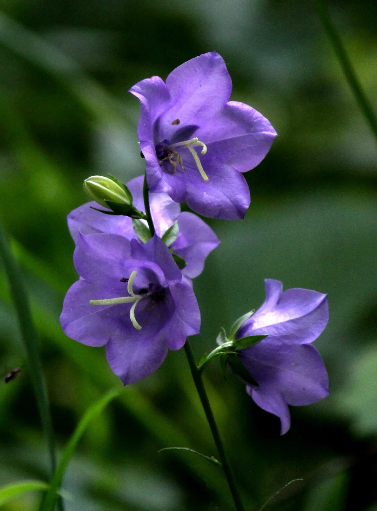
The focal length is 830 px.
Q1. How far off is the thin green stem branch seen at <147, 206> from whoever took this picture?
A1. about 19.5 cm

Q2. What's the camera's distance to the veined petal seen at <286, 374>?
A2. about 20.1 cm

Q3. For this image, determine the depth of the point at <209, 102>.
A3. about 20.3 cm

